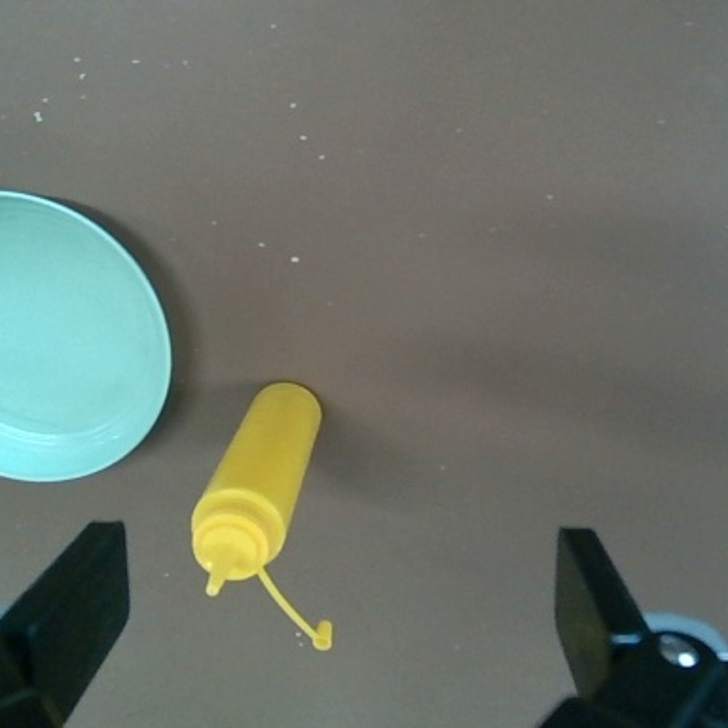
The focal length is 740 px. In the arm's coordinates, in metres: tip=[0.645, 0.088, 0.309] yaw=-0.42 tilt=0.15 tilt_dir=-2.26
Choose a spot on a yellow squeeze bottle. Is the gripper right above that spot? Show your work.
Yellow squeeze bottle: at (260, 473)
Spot straight below the gripper: (394, 245)
Error right in the image ≈ -0.068 m
Error up in the image ≈ -0.100 m
Image right, in the arm's axes = (cos(yaw), sin(yaw)) = (cos(-0.42), sin(-0.42)) = (0.913, -0.408)
Image up, in the arm's axes = (-sin(yaw), cos(yaw)) = (0.408, 0.913)
Move = error right × image right + error up × image up = -0.068 × (0.913, -0.408) + (-0.100) × (0.408, 0.913) = (-0.103, -0.064) m
Target = tip + move = (0.645, 0.088) + (-0.103, -0.064) = (0.542, 0.024) m
Distance to move = √((-0.103)² + (-0.064)²) = 0.121 m
Lined up (within 0.02 m)? 0.121 ≥ 0.02, so no
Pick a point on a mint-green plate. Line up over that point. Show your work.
Mint-green plate: at (12, 336)
Spot straight below the gripper: (394, 245)
Error right in the image ≈ -0.257 m
Error up in the image ≈ -0.063 m
Image right, in the arm's axes = (cos(yaw), sin(yaw)) = (cos(-0.42), sin(-0.42)) = (0.913, -0.408)
Image up, in the arm's axes = (-sin(yaw), cos(yaw)) = (0.408, 0.913)
Move = error right × image right + error up × image up = -0.257 × (0.913, -0.408) + (-0.063) × (0.408, 0.913) = (-0.260, 0.047) m
Target = tip + move = (0.645, 0.088) + (-0.260, 0.047) = (0.385, 0.135) m
Distance to move = √((-0.260)² + 0.047²) = 0.264 m
Lined up before moving (within 0.02 m)? 0.264 ≥ 0.02, so no
